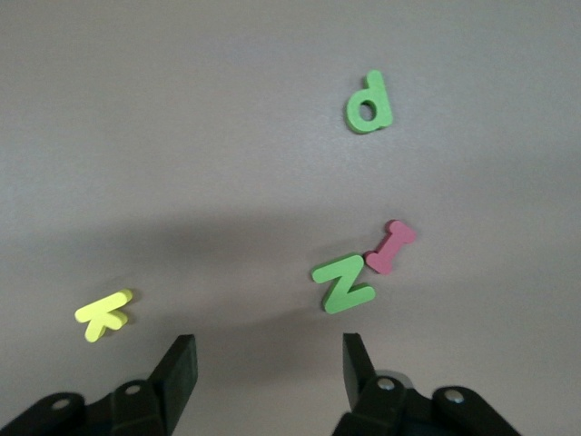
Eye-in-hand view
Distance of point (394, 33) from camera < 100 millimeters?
No

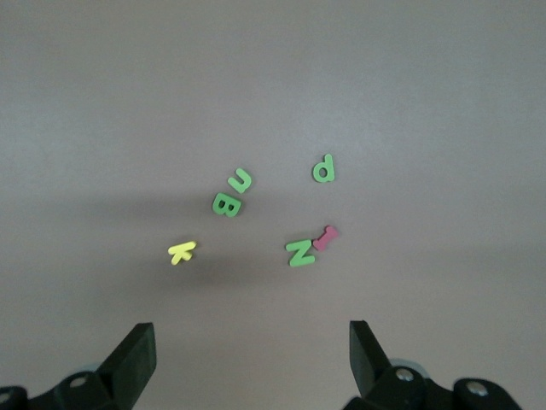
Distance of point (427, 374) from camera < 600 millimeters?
Yes

